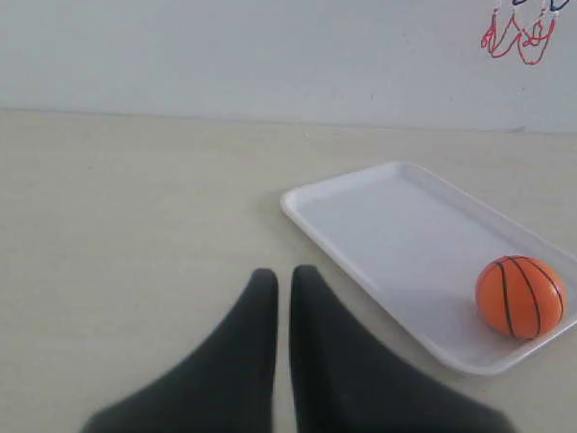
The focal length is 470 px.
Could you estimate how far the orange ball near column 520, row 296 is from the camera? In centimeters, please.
34.4 centimeters
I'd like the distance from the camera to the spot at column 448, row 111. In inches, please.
27.5 inches
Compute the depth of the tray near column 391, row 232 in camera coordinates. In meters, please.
0.480 meters
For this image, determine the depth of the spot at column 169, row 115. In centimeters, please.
68.6 centimeters
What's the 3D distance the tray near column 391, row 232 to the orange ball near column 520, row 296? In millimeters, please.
155 millimeters
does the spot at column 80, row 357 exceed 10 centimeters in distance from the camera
yes
